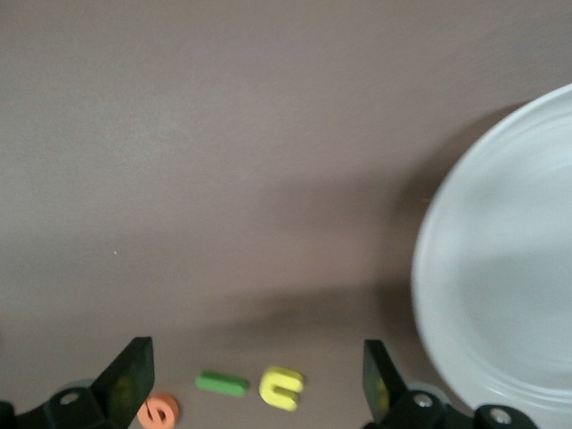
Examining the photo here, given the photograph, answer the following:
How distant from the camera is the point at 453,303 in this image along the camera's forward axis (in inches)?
7.91

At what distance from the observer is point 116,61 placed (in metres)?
0.207

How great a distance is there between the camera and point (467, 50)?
0.189 m

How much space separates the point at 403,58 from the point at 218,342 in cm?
20.2

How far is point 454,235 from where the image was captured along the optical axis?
19.3 cm

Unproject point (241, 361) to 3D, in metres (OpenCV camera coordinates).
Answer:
(-0.029, 0.095, 0.230)

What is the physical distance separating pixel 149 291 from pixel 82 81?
0.134m

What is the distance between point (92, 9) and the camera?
20.4 cm

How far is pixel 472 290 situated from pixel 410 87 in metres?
0.119

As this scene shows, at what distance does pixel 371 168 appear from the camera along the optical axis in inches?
8.00

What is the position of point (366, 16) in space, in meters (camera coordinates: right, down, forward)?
(0.043, -0.106, 0.191)

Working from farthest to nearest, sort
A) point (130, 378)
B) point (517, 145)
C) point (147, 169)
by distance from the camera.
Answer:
1. point (147, 169)
2. point (517, 145)
3. point (130, 378)

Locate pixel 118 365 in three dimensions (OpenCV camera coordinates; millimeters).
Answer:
(-59, 53, 124)

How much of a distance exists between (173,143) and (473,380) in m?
0.222

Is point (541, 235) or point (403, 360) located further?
point (403, 360)

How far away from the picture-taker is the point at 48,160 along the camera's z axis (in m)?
0.221

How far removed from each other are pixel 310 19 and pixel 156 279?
0.179 metres

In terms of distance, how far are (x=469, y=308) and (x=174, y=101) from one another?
8.20 inches

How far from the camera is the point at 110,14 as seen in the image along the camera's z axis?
0.668ft

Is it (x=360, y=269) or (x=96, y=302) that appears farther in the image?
(x=96, y=302)

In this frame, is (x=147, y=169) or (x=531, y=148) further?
(x=147, y=169)

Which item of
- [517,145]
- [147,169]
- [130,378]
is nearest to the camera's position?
[130,378]

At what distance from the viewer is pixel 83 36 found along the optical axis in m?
0.207
